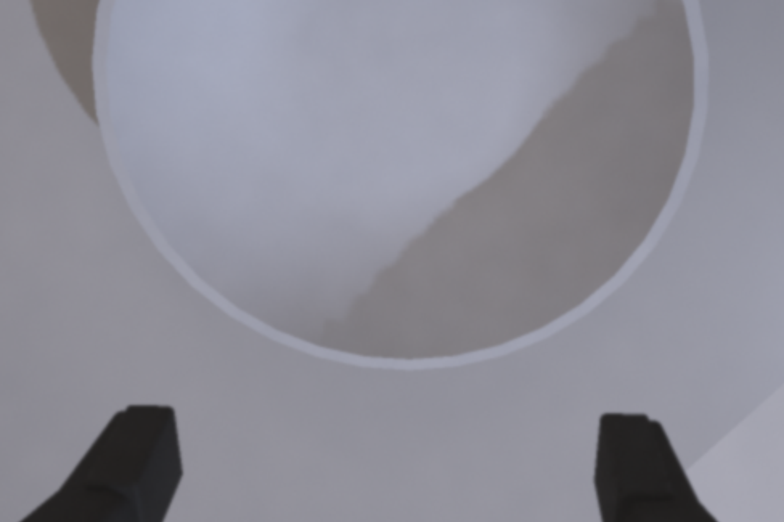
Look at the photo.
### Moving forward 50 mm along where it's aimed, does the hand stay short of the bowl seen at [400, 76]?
Yes

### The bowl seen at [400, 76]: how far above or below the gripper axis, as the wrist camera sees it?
Up: 34 mm

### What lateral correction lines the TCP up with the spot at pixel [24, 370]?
Left: 115 mm

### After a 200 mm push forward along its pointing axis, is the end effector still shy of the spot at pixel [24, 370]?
No

